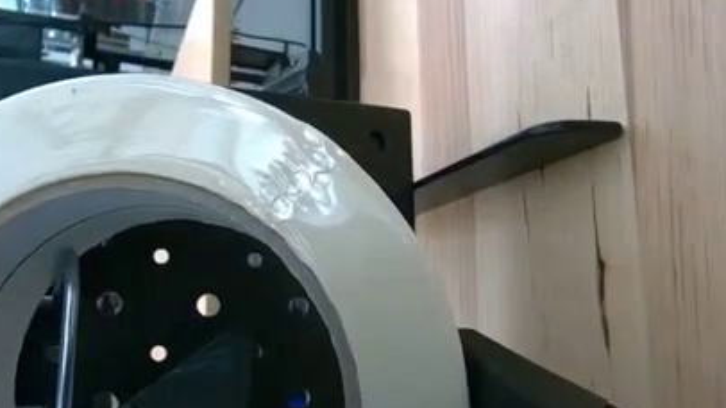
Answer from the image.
**which one closer to camera, the metal hook at column 65, row 360 or the white tape roll at column 392, row 289?**
the white tape roll

**what is distance between the white tape roll at column 392, row 289 and the metal hook at column 65, row 360
Measure in millimetres.**
82 mm or so.

**I want to know how far the spot at pixel column 70, row 226 is from the camera. Measure in millimetres.**
Looks like 110 mm.

